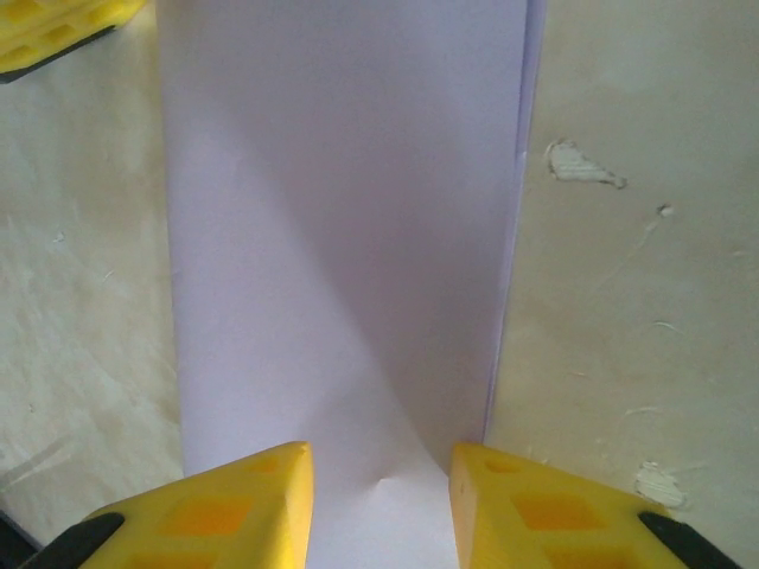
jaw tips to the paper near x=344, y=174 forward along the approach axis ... 3 cm
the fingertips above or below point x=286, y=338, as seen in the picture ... below
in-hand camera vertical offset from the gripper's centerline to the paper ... up by 5 cm
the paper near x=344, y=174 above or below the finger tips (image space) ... above
